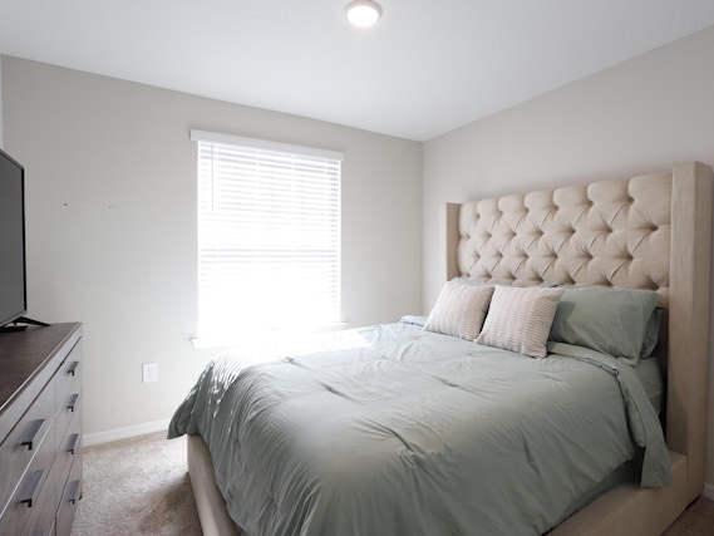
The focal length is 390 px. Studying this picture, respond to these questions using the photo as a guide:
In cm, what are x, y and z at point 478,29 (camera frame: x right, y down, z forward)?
(63, -123, 200)

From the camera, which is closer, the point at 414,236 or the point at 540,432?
the point at 540,432

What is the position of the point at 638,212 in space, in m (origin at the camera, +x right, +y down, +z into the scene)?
(1.54, -0.30, 2.09)

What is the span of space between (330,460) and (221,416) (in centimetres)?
90

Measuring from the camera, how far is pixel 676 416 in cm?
187

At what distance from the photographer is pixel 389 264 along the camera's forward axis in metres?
3.75

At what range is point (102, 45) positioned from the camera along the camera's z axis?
2241 millimetres

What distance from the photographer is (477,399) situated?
1371 mm

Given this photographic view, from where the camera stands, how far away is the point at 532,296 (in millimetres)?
2127

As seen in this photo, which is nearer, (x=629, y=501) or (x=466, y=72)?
(x=629, y=501)

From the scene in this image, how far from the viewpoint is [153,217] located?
2.77 meters

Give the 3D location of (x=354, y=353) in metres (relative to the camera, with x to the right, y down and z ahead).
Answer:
(-0.01, 0.44, 2.03)

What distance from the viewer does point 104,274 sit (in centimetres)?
264

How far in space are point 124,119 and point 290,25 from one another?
1401 millimetres

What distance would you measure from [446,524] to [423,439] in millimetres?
209

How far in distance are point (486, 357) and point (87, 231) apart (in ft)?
8.37

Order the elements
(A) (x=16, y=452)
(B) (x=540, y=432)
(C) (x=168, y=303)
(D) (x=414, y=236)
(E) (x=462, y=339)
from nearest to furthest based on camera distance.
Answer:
1. (A) (x=16, y=452)
2. (B) (x=540, y=432)
3. (E) (x=462, y=339)
4. (C) (x=168, y=303)
5. (D) (x=414, y=236)

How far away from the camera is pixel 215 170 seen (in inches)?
117

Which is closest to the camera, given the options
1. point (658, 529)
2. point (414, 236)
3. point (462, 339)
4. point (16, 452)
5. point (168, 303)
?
point (16, 452)

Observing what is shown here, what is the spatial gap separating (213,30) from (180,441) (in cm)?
251

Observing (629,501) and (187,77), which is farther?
(187,77)

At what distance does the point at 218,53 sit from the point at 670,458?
316 centimetres

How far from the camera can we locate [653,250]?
2027 mm
